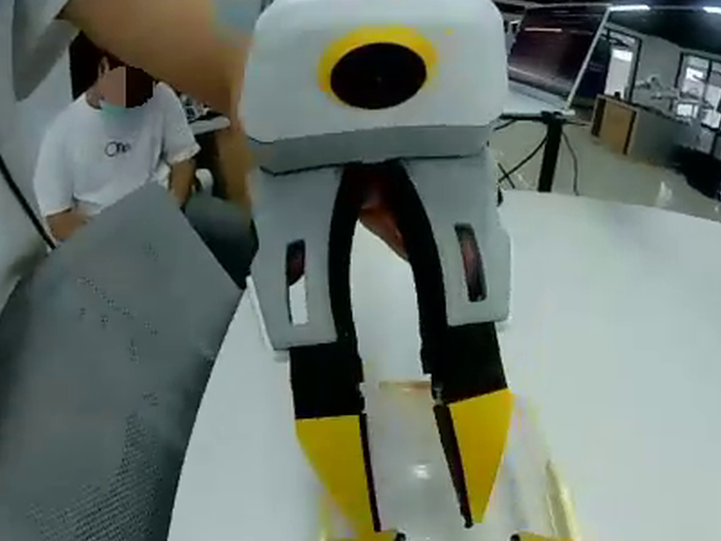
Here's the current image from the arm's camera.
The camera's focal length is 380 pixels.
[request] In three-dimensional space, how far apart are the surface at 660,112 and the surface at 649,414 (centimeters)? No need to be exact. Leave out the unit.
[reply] 535
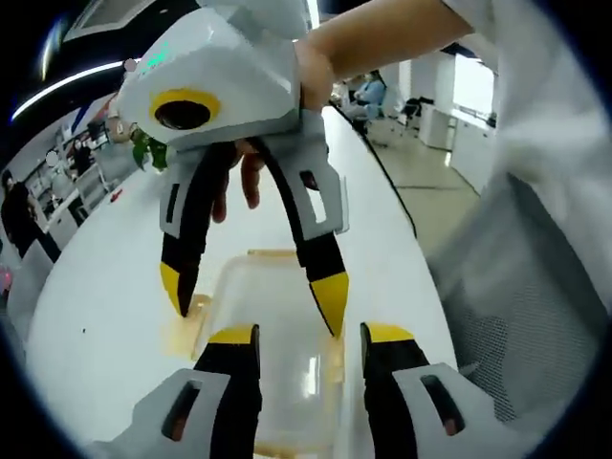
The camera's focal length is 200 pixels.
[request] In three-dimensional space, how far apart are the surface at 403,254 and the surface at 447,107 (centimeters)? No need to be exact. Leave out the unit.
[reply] 397
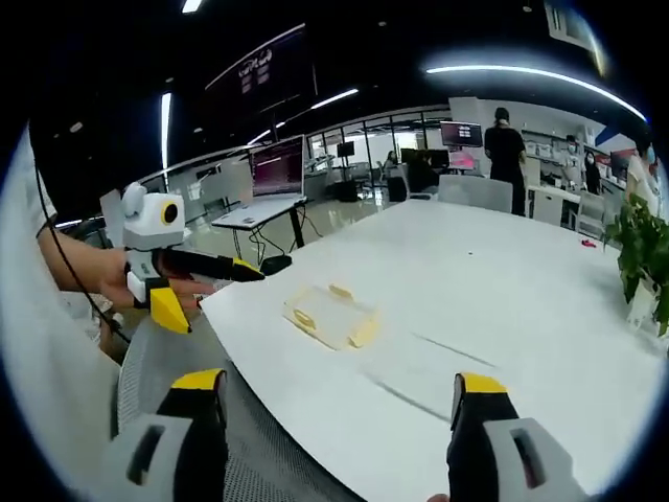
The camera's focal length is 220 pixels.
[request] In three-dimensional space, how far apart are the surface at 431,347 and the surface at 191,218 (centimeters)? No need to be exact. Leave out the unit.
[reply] 602
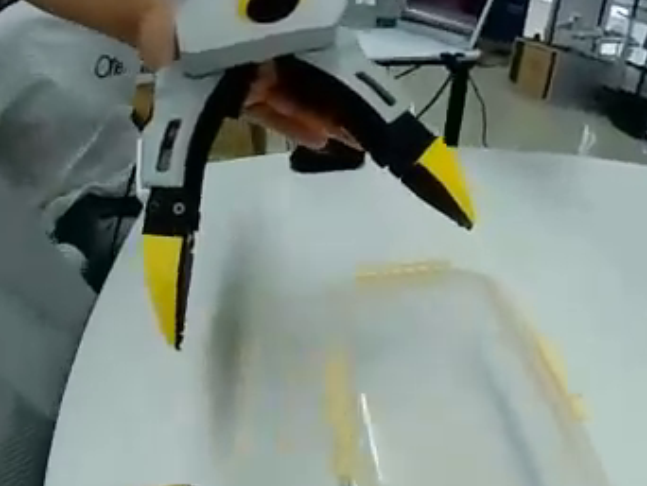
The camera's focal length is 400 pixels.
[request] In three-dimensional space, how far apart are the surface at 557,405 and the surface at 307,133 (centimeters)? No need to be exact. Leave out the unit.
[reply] 25
